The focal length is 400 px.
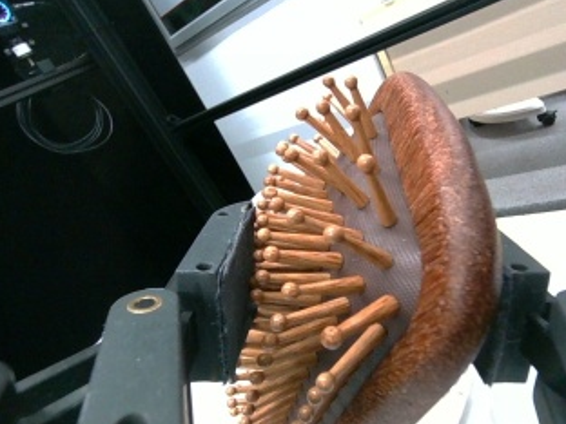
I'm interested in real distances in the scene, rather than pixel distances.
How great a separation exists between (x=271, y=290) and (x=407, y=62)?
49.70 inches

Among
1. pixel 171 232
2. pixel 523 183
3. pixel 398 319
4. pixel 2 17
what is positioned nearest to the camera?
pixel 398 319

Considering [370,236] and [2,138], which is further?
[2,138]

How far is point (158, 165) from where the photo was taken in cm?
149.7

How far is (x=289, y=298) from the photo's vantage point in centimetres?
8.6

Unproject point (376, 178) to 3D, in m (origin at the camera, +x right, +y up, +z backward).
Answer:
(0.021, 0.007, -0.086)

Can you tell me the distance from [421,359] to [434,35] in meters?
1.246

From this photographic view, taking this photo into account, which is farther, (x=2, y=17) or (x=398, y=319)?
(x=2, y=17)

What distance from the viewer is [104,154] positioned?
1384 millimetres

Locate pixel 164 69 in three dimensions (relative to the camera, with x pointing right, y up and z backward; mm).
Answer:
(-391, 472, -1330)

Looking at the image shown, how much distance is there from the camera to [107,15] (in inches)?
50.82

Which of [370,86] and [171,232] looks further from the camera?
[171,232]

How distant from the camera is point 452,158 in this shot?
6.9 centimetres

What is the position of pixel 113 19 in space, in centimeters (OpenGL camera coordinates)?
(-54.1, 62.1, -129.5)

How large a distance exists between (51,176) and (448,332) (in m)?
1.440

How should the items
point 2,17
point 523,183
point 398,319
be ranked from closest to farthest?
1. point 398,319
2. point 2,17
3. point 523,183

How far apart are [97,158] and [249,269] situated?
1434mm

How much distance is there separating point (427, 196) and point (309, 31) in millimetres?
1318

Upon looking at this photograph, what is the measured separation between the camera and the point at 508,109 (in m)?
1.572

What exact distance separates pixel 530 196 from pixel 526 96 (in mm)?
334

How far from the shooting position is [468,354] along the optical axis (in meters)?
0.063

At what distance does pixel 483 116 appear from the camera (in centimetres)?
167.1

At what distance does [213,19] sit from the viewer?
4.523ft
